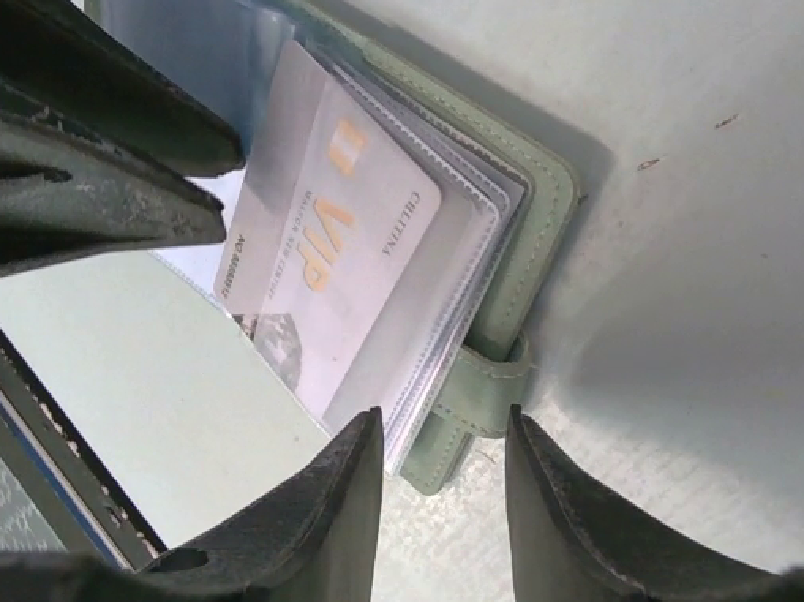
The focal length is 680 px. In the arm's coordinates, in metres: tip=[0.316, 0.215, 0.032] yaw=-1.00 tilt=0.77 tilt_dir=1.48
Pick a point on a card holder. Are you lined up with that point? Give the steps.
Card holder: at (484, 386)
Where the gripper would land if lowered straight down: (473, 403)
Error right in the picture ≈ 0.004 m
Error up in the picture ≈ 0.006 m
Picture right, in the arm's axes = (cos(yaw), sin(yaw)) = (cos(-1.00), sin(-1.00)) = (0.540, -0.841)
Picture up, in the arm's axes = (-sin(yaw), cos(yaw)) = (0.841, 0.540)
Move = error right × picture right + error up × picture up = 0.004 × (0.540, -0.841) + 0.006 × (0.841, 0.540) = (0.007, 0.000) m
Target = tip + move = (0.316, 0.215) + (0.007, 0.000) = (0.323, 0.215) m
Length of the move = √(0.007² + 0.000²) = 0.007 m
Lined up (within 0.02 m)? 0.007 < 0.02, so yes
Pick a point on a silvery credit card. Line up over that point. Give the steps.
Silvery credit card: at (338, 196)
Where the gripper would land if lowered straight down: (473, 403)
Error right in the picture ≈ -0.036 m
Error up in the picture ≈ 0.043 m
Picture right, in the arm's axes = (cos(yaw), sin(yaw)) = (cos(-1.00), sin(-1.00)) = (0.540, -0.841)
Picture up, in the arm's axes = (-sin(yaw), cos(yaw)) = (0.841, 0.540)
Move = error right × picture right + error up × picture up = -0.036 × (0.540, -0.841) + 0.043 × (0.841, 0.540) = (0.017, 0.053) m
Target = tip + move = (0.316, 0.215) + (0.017, 0.053) = (0.333, 0.268) m
Length of the move = √(0.017² + 0.053²) = 0.056 m
Lined up before the move (within 0.02 m)? 0.056 ≥ 0.02, so no
